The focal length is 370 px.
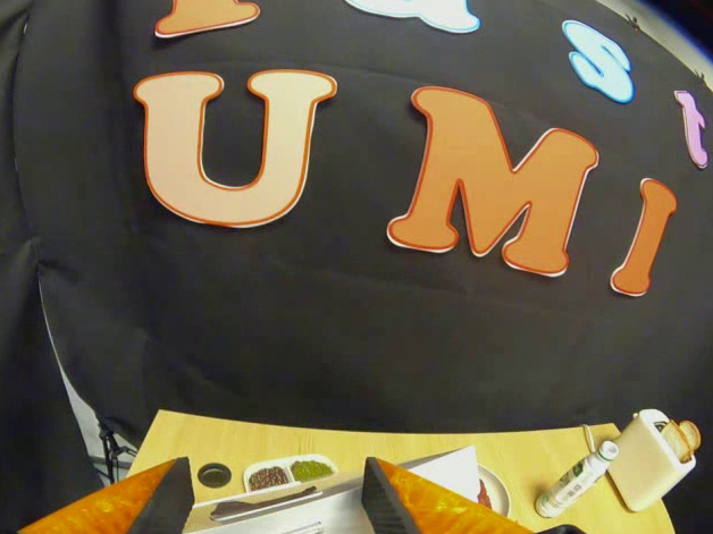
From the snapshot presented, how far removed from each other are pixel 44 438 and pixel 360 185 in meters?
0.967

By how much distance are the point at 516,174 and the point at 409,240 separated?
0.211 meters

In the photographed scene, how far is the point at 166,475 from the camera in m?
0.104

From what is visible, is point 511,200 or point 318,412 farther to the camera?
point 318,412

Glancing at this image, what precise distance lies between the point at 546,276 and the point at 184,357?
2.202 ft

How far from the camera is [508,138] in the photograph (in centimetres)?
48.9

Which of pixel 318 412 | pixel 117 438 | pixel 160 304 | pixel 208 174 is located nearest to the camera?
pixel 208 174

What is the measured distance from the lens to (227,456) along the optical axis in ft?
1.476

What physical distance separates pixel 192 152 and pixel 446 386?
62.1 cm

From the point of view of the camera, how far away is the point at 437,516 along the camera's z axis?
0.091 meters

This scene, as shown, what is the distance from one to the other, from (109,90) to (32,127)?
0.574ft

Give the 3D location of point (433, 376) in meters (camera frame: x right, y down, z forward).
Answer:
(0.146, 0.220, 0.624)

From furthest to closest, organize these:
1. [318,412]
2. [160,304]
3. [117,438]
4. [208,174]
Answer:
1. [117,438]
2. [318,412]
3. [160,304]
4. [208,174]

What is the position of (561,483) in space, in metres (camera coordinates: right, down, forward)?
(0.390, 0.391, 0.454)

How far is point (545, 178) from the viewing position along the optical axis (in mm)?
511

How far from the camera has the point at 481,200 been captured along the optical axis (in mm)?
518

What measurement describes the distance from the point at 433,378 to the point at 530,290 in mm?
249

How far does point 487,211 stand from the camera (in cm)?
52.5

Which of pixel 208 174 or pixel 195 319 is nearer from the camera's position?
pixel 208 174

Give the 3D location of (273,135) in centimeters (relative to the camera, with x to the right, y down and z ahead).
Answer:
(-10.6, -21.3, 47.1)

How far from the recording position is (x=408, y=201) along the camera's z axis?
1.694 feet

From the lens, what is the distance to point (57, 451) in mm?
586

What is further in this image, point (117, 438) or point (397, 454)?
point (117, 438)
